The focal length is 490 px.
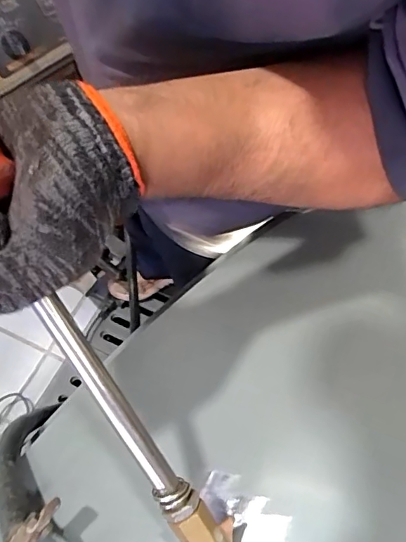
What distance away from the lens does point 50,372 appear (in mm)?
1330

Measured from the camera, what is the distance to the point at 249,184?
291 millimetres

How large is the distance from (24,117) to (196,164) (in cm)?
8.8

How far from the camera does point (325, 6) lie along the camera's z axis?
0.759 feet

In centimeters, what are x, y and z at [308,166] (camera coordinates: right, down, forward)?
(6.2, -6.0, 29.2)

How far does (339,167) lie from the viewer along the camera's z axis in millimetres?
296

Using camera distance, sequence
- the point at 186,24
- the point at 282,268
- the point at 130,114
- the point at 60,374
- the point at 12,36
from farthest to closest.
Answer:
the point at 60,374, the point at 12,36, the point at 282,268, the point at 186,24, the point at 130,114

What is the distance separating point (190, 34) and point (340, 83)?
96 mm

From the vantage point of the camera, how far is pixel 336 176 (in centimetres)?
30.0

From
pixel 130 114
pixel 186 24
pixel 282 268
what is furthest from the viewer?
pixel 282 268

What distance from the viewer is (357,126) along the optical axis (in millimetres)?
287

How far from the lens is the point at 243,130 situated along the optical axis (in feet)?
0.90

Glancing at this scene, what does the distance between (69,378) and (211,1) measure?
1.18 meters

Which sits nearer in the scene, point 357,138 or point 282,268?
point 357,138

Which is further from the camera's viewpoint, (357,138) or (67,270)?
(357,138)

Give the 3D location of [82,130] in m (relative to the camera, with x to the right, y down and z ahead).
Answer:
(-0.057, -0.066, 0.243)

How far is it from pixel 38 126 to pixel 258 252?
290 millimetres

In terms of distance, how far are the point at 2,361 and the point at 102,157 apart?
1.32m

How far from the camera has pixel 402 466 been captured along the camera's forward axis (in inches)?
20.77

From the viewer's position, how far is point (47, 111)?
0.25m

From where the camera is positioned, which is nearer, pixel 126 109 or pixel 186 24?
pixel 126 109

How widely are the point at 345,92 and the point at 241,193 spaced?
0.263ft

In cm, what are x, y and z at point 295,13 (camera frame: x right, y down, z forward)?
(4.4, -12.1, 24.6)
